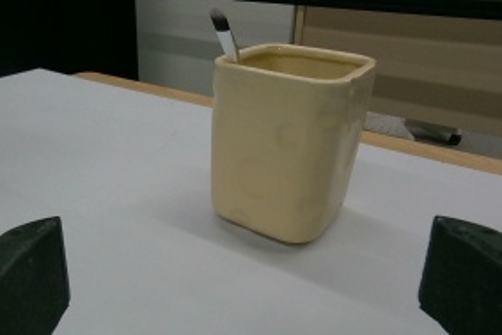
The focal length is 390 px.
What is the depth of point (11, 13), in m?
1.135
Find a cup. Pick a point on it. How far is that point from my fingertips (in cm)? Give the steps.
Where the fingertips would meet: pixel (240, 229), depth ≈ 11.2 cm
Cup: pixel (288, 142), depth ≈ 21.1 cm
Forward = object depth - fingertip depth = 21.1 - 11.2 = 9.9 cm
Right of the fingertips ≈ 3.4 cm
Down from the fingertips ≈ -4.2 cm
Total distance = sqrt(forward^2 + right^2 + down^2) = sqrt(9.9^2 + 3.4^2 + (-4.2)^2) = 11.3 cm
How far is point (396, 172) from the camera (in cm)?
34.8
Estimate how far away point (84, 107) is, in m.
0.487
